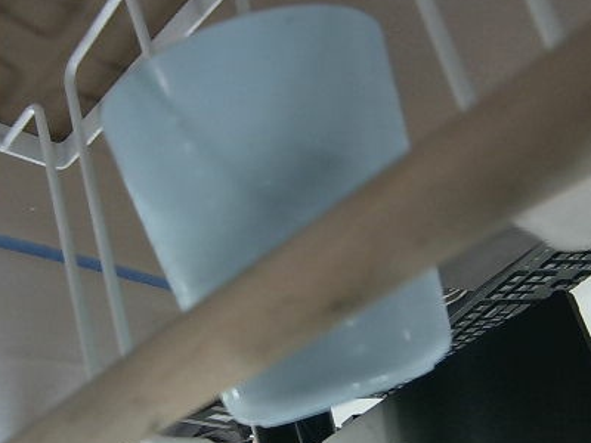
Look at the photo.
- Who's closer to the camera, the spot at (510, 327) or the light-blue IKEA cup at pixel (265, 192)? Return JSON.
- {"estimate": "light-blue IKEA cup at pixel (265, 192)"}
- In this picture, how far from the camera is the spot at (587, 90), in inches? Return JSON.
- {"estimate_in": 2.5}
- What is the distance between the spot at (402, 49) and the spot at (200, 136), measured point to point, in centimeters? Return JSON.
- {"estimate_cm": 17.4}
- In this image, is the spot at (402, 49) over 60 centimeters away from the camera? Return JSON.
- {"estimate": false}
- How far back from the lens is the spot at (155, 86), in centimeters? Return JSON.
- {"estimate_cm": 15.0}
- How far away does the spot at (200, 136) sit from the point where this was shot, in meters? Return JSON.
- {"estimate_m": 0.147}
